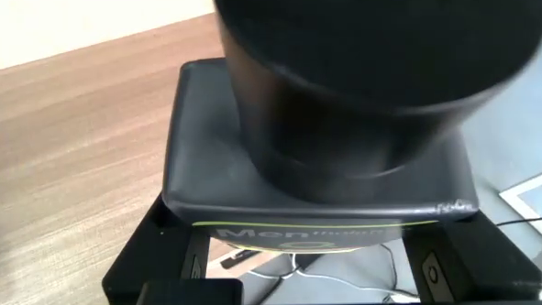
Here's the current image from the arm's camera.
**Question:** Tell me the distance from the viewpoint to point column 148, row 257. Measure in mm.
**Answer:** 75 millimeters or so.

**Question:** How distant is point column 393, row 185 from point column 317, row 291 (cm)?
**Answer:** 116.2 centimeters or so.

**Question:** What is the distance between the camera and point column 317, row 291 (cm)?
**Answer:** 110.8 centimeters or so.

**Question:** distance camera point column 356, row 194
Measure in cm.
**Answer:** Its depth is about 6.7 centimeters.

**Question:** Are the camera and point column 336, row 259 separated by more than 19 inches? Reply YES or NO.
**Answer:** YES

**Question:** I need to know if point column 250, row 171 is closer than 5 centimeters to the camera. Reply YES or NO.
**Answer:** NO

